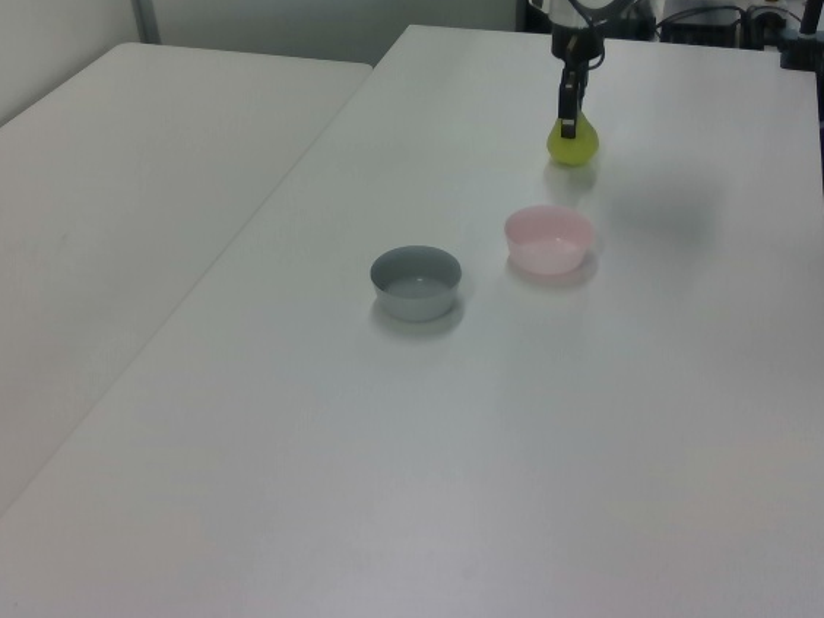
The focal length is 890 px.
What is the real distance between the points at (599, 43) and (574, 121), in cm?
12.4
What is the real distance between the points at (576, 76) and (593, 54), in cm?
3.8
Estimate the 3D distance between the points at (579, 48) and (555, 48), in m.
0.036
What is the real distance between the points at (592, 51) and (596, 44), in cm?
1.2
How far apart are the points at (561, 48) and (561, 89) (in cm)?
5.9
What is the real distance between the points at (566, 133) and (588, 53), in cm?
13.0
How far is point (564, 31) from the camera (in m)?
1.270
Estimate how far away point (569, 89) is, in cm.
128.0
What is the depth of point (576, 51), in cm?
127.4
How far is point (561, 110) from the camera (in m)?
1.310
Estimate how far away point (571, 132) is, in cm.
134.9
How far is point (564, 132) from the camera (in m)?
1.352
